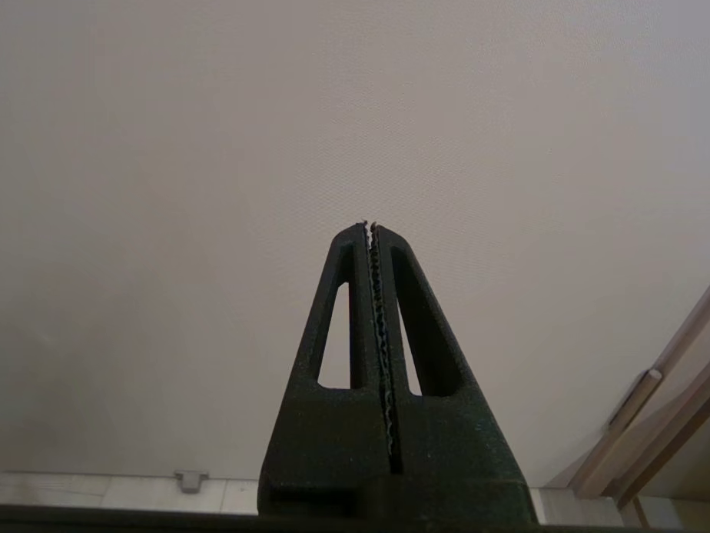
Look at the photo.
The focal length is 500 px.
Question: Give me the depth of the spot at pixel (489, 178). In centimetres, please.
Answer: 46.0 cm

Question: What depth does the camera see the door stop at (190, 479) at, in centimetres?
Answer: 77.1 cm

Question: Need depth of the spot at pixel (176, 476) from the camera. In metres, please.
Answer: 0.793 m

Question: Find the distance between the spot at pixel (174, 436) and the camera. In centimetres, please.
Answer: 72.5 cm

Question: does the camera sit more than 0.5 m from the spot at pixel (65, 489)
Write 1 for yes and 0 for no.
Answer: 1

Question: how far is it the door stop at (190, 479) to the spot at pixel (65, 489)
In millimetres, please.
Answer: 214 mm

